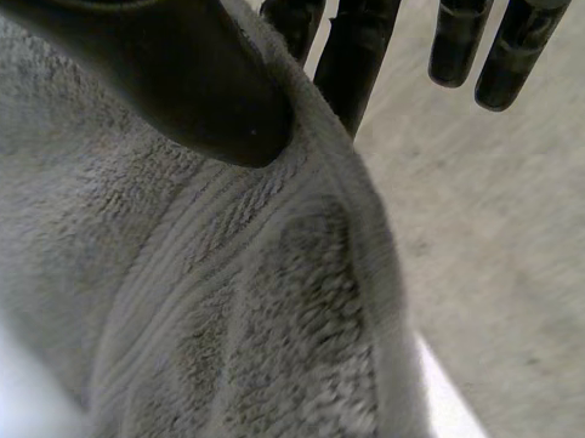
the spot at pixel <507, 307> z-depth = 60.8 centimetres
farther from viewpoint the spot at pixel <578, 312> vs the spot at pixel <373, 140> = The spot at pixel <373, 140>
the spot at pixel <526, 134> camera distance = 60.2 centimetres
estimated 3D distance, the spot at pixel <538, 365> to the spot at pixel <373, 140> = 38.2 centimetres
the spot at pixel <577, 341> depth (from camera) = 56.2 centimetres
